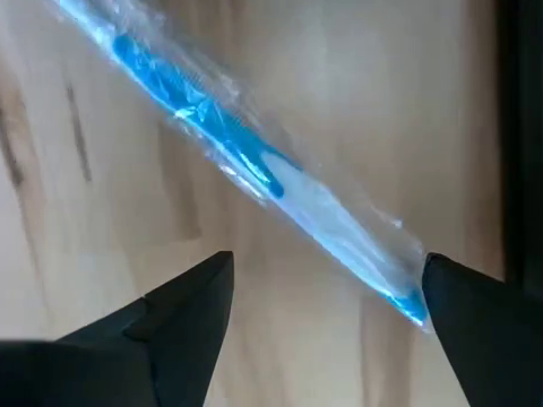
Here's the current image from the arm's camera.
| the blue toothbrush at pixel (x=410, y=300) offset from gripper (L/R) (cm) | 2.7 right |
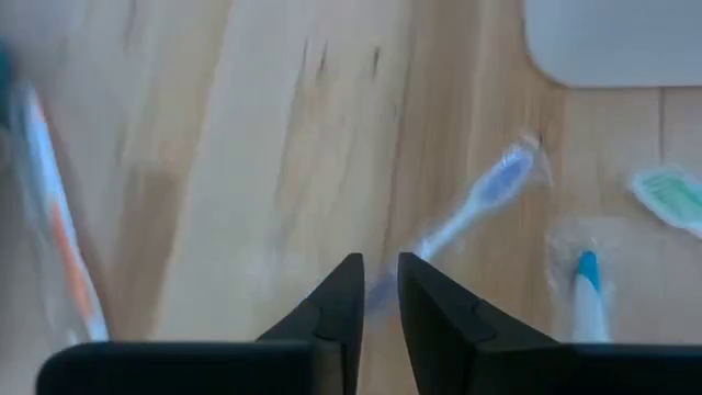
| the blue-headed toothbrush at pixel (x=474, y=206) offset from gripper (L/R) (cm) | 4.5 right |
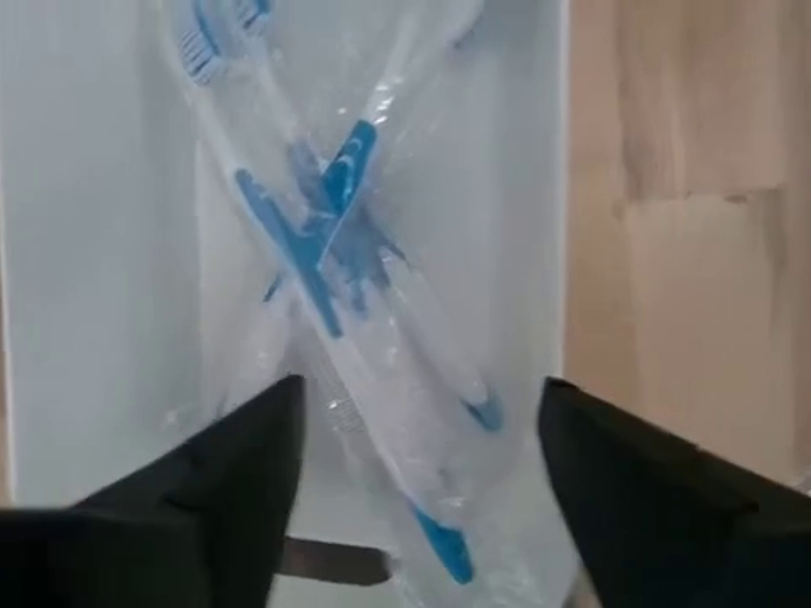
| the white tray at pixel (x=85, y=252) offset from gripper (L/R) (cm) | 9.4 left |
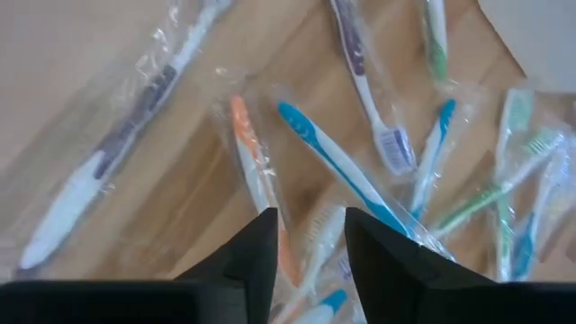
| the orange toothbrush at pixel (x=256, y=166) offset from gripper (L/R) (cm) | 2.8 left |
